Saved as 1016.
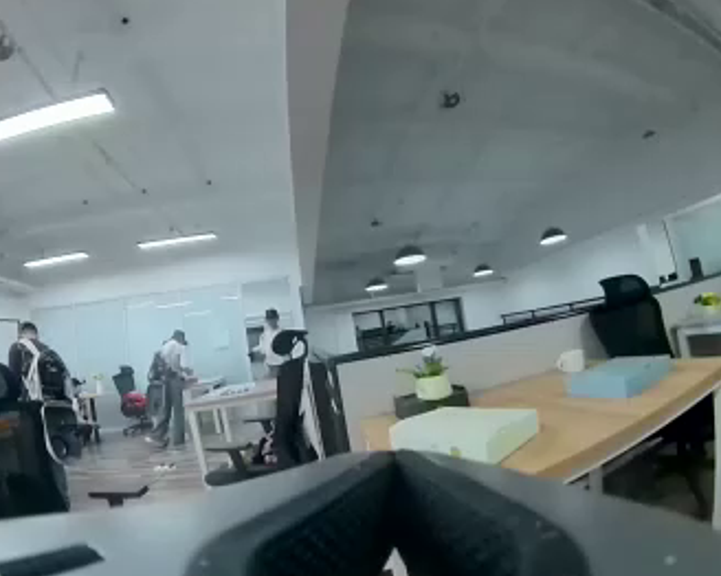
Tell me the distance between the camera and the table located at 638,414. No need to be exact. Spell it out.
sixty-two centimetres

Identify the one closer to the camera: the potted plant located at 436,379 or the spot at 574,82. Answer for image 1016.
the potted plant located at 436,379

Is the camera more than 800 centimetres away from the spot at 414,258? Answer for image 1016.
no

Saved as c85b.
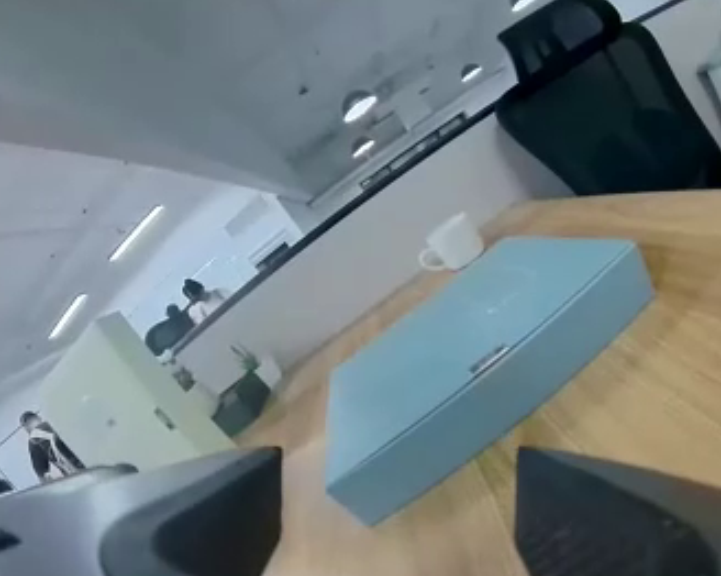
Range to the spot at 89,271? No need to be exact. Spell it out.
four hundred ninety-seven centimetres

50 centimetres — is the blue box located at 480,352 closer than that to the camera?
yes

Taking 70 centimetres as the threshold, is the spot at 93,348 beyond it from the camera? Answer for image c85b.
no

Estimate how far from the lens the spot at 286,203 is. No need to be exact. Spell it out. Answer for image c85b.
five hundred seventy centimetres

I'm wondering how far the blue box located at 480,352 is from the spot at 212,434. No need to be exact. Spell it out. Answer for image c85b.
forty-one centimetres

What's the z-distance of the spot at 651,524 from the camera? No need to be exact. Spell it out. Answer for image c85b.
four centimetres

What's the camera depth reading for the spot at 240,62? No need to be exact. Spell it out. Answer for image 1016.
two hundred seventy-one centimetres

